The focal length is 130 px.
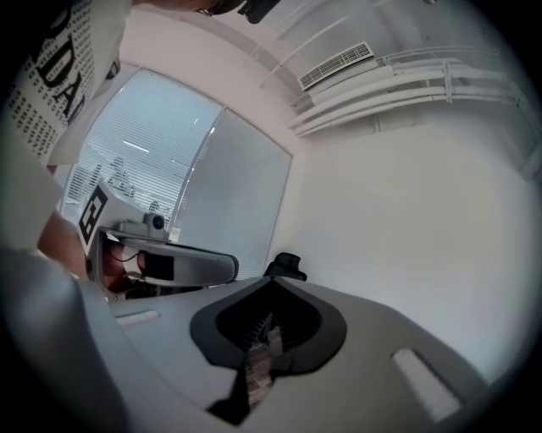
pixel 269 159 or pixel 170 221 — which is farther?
pixel 269 159

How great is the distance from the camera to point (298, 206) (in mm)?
1915

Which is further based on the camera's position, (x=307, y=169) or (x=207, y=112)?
(x=307, y=169)

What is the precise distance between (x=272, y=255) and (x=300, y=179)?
4.031 feet

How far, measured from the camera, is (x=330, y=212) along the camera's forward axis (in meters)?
1.472

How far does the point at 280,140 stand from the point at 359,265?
6.014 feet

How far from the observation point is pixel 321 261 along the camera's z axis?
4.514 feet

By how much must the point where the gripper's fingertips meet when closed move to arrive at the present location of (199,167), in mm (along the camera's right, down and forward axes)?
(-708, -520, 1018)

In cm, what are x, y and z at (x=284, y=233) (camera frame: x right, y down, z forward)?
(17.6, 28.2, 180.4)

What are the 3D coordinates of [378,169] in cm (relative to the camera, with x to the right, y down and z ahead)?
(117.3, -48.9, 111.7)

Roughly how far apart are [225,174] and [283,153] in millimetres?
915

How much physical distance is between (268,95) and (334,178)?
1.603 meters

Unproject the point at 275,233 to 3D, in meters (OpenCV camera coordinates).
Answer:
(0.052, 0.268, 1.716)

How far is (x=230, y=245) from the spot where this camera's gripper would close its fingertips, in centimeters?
136.0

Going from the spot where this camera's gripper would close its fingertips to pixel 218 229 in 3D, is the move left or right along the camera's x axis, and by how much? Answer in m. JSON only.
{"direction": "left", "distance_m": 0.553}

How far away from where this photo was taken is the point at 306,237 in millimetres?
1653

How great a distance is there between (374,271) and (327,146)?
181.1 cm

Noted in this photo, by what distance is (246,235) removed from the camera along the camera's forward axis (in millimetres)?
1462

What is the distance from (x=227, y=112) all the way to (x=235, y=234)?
1.431 metres

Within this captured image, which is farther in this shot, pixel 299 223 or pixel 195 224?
pixel 299 223

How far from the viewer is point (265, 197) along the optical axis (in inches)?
62.96

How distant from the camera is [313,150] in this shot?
1.989 meters

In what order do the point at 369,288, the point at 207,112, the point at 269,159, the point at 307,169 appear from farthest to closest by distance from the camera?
the point at 307,169
the point at 269,159
the point at 207,112
the point at 369,288

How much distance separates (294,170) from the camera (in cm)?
187.3

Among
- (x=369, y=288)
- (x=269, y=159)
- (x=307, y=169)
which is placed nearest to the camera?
(x=369, y=288)

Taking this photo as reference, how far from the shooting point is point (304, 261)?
1549 mm

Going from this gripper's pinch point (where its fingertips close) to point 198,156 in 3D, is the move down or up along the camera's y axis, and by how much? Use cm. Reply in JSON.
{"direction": "up", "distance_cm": 63.3}
